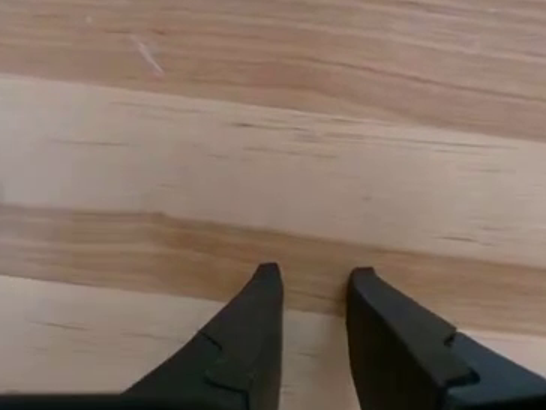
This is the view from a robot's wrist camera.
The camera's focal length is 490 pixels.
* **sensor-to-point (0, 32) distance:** 93mm
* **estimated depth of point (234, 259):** 101mm
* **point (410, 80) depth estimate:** 97mm
